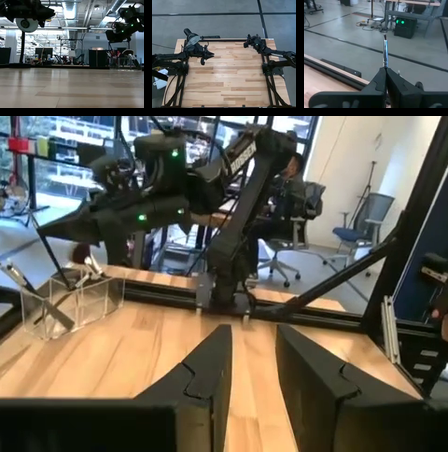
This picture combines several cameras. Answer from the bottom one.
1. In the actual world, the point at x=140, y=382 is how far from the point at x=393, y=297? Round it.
That's roughly 0.58 m.
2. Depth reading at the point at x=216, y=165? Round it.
I'd say 0.53 m.
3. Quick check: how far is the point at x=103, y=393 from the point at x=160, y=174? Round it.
Just about 0.31 m.
